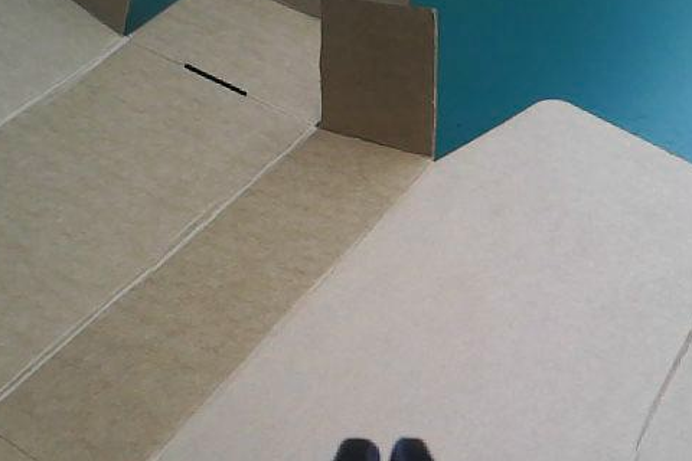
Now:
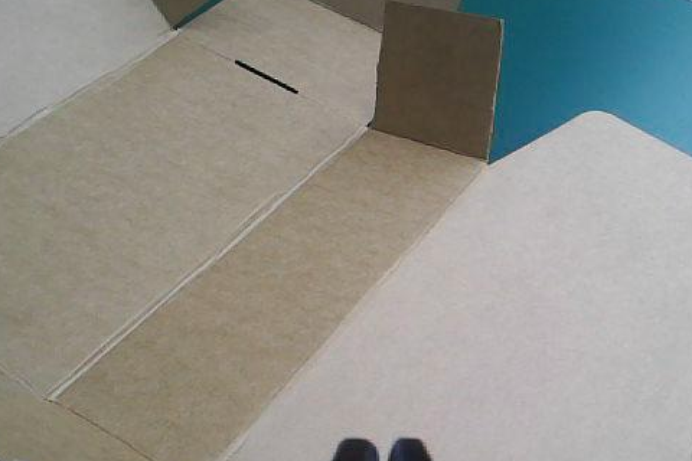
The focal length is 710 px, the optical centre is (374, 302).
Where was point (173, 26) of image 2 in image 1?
[122, 32]
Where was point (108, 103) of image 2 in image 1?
[53, 116]
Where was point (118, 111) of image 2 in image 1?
[64, 125]
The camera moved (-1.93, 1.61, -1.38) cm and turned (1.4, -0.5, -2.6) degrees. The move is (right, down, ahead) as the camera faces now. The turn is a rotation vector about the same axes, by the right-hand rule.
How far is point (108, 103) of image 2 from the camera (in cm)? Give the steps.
Same point in image 1: (53, 116)
Lens distortion: small
Corrected for the turn = (53, 116) rotated by (-1.4, 0.5, 2.6) degrees = (71, 121)
Shift in x = 71 - 108 = -37 px
Pixels from centre = 71 - 374 = -303 px
Depth = (focal length · move right - pixels from centre · move ahead) / shift = (710 · (-1.93) - (-303) · (-1.38)) / (-37) = (-1370.3 - 418.14) / (-37) = -1788.44 / (-37) = 48.3 cm
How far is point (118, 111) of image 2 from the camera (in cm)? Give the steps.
Same point in image 1: (64, 125)
Lens distortion: small
Corrected for the turn = (64, 125) rotated by (-1.4, 0.5, 2.6) degrees = (81, 130)
Shift in x = 81 - 118 = -37 px
Pixels from centre = 81 - 374 = -293 px
Depth = (focal length · move right - pixels from centre · move ahead) / shift = (710 · (-1.93) - (-293) · (-1.38)) / (-37) = (-1370.3 - 404.34) / (-37) = -1774.64 / (-37) = 48.0 cm
